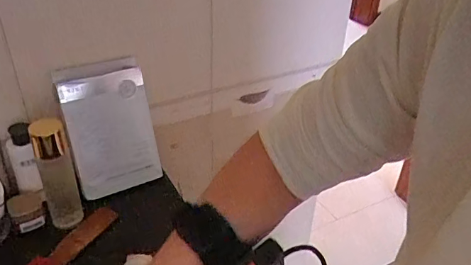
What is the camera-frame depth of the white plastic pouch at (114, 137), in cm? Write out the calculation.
Opposite edges: (93, 63), (126, 189)
True size parallel to the image plane ≈ 20.1 cm
Size in pixels = √((126 - 93)² + (189 - 63)²) = 130 px
Focal length ≈ 440 px
Distance = focal length × true size / size in pixels = 440 × 20.1 / 130 = 68.0 cm
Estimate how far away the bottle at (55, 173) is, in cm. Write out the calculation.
Opposite edges: (43, 118), (71, 228)
True size parallel to the image plane ≈ 15.2 cm
Size in pixels = √((71 - 43)² + (228 - 118)²) = 114 px
Distance = focal length × true size / size in pixels = 440 × 15.2 / 114 = 58.7 cm
